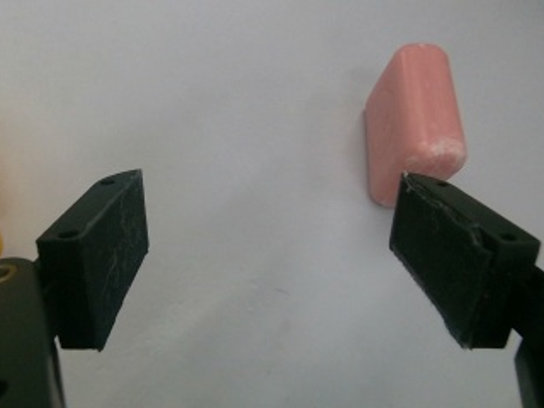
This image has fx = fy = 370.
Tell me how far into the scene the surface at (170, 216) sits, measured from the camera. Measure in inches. 7.6
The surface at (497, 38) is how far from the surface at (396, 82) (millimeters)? 170
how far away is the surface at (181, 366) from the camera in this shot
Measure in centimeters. 16.2
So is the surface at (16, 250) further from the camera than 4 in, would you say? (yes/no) Yes.
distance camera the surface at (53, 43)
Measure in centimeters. 23.4
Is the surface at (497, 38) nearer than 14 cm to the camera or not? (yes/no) No.
